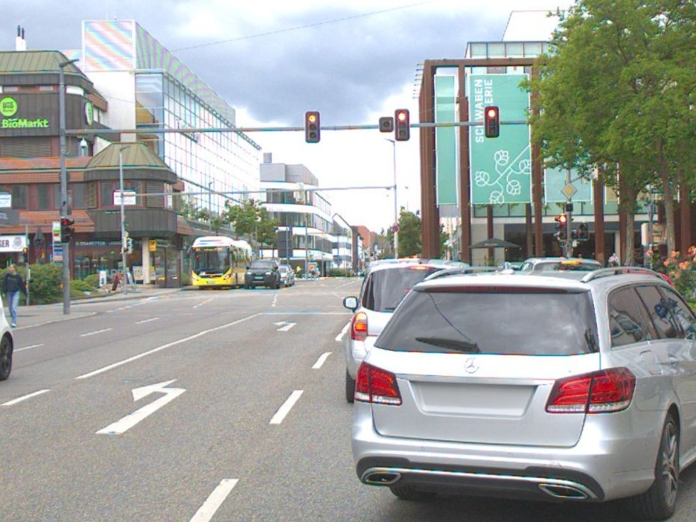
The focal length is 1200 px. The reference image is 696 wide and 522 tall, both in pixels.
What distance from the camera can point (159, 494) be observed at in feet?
27.0

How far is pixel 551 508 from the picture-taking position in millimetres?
7317

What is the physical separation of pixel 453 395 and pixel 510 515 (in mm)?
1004

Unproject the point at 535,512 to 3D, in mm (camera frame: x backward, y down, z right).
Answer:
(-7298, 1466, 1148)

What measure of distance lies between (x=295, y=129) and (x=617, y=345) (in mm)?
35262

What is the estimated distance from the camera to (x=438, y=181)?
233ft

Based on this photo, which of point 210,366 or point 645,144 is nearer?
point 210,366

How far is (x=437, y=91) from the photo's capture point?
71.3m

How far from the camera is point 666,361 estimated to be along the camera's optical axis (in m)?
7.21

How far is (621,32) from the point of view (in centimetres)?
2904

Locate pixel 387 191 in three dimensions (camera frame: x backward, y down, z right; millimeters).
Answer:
(-71661, -3972, 2355)

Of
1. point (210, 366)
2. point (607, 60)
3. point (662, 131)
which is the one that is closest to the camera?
point (210, 366)

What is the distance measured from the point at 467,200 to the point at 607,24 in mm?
42048

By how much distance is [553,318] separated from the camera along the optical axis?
659cm

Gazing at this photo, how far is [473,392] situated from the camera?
6620mm

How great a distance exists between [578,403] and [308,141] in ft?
115

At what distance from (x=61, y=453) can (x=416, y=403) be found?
4.21m

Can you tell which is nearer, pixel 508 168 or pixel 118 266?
pixel 508 168

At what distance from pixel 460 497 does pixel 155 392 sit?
726 cm

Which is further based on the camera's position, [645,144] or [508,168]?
[508,168]

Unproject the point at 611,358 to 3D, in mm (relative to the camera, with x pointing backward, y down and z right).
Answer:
(-6473, 506, 1436)

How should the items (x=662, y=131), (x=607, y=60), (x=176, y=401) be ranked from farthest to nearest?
(x=607, y=60) → (x=662, y=131) → (x=176, y=401)

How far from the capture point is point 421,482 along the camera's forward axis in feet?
22.2
